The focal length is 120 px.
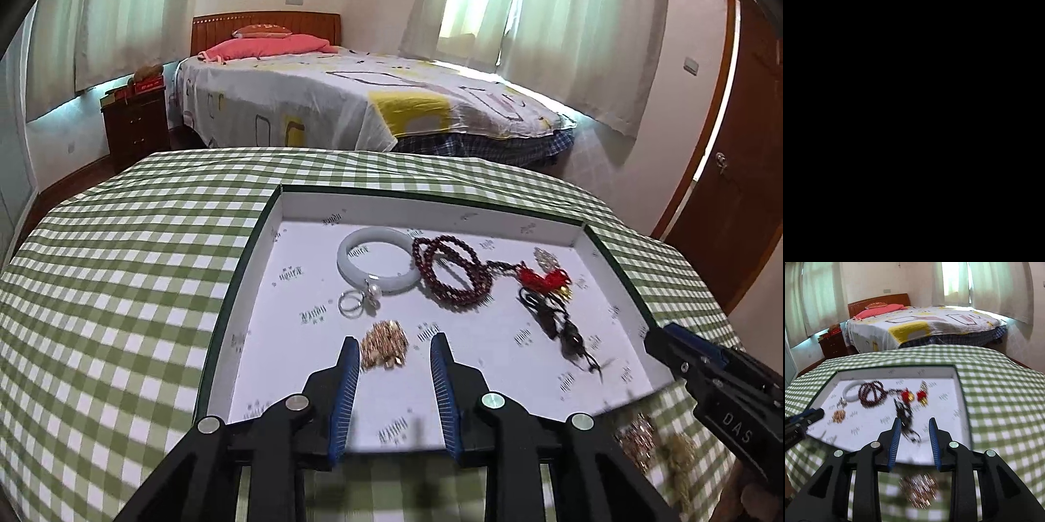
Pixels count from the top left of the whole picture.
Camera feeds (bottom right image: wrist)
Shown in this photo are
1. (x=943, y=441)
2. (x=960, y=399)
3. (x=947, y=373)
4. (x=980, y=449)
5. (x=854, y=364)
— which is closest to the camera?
(x=943, y=441)

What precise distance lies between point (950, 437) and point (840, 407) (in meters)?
0.249

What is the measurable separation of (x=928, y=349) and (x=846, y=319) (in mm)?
2216

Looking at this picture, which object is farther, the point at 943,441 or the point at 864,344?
the point at 864,344

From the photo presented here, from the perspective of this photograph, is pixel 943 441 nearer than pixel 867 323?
Yes

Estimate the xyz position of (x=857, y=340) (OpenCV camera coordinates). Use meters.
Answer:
(-0.670, -0.597, 1.221)

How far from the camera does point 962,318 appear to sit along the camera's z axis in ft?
2.742

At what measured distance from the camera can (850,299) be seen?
1651mm

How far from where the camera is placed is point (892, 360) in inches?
14.30

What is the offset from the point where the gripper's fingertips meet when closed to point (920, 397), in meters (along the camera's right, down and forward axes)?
(0.008, -0.025, 0.104)

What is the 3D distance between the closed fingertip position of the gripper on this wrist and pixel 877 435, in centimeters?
9.2

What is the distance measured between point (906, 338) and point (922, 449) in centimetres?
52.0

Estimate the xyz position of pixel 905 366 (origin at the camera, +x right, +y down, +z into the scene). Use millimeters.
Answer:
(-23, -60, 283)

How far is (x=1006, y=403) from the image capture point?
207 millimetres

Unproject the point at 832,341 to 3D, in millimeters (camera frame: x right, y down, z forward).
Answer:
(-1416, -854, 1623)

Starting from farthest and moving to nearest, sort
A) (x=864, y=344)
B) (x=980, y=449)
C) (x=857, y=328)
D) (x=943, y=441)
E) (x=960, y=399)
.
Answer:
(x=857, y=328), (x=864, y=344), (x=960, y=399), (x=980, y=449), (x=943, y=441)

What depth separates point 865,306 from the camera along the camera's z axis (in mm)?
1871

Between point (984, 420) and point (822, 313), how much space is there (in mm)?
2658

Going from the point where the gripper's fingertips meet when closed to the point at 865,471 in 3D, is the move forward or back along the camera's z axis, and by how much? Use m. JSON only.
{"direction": "back", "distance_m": 0.079}

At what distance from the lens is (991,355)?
40.2cm

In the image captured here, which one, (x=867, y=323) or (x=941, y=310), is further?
(x=941, y=310)

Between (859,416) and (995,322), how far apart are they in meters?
1.441

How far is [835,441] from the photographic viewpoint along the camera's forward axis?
17.8 cm

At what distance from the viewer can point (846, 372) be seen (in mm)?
312

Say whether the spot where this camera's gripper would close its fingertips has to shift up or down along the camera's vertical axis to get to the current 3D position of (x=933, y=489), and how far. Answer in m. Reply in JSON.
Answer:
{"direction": "down", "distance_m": 0.082}

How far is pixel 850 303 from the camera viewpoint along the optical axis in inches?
66.34

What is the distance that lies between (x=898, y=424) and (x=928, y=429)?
0.096m
